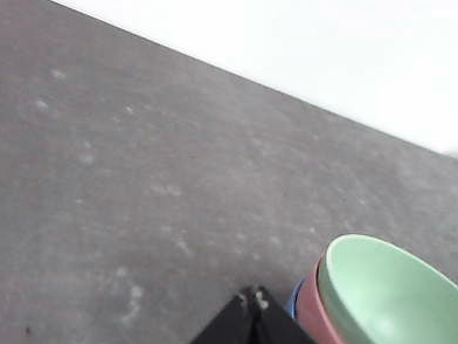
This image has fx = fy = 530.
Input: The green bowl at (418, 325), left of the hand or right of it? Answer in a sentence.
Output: In this image, the green bowl at (418, 325) sits on the gripper's right.
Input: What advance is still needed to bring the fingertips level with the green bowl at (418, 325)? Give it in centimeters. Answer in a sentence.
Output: The forward offset of the green bowl at (418, 325) from the gripper's fingertips along the approach axis is 24 cm.
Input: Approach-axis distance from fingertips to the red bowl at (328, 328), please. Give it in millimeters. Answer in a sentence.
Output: Only counting the approach direction, the red bowl at (328, 328) is forward of the fingertip plane by 150 mm.
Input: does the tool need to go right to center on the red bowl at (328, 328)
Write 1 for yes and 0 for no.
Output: 1
